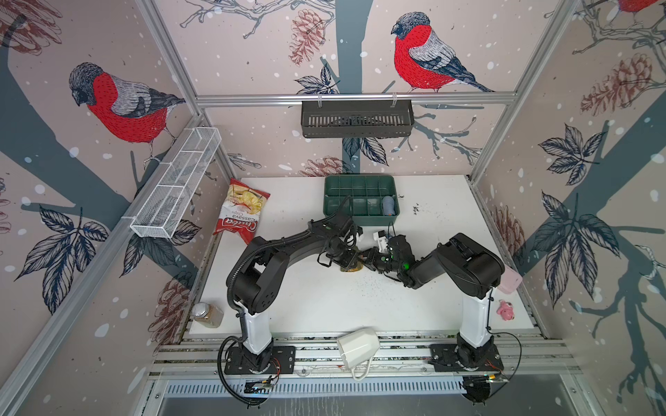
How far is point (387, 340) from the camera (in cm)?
80.2
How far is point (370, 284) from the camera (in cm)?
89.3
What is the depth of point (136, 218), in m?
0.647
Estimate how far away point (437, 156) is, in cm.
118.8
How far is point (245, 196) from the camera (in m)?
1.058
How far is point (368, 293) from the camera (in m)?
0.875
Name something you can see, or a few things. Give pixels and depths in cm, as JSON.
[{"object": "black hanging basket", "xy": [319, 120], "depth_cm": 94.7}, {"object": "glass jar with lid", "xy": [210, 316], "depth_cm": 76.2}, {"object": "white wire mesh basket", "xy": [158, 215], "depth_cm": 70.6}, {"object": "red chips bag", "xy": [243, 204], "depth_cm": 105.3}, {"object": "pink pig toy", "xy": [505, 309], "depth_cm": 81.9}, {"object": "grey rolled item in tray", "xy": [388, 203], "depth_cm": 104.0}]
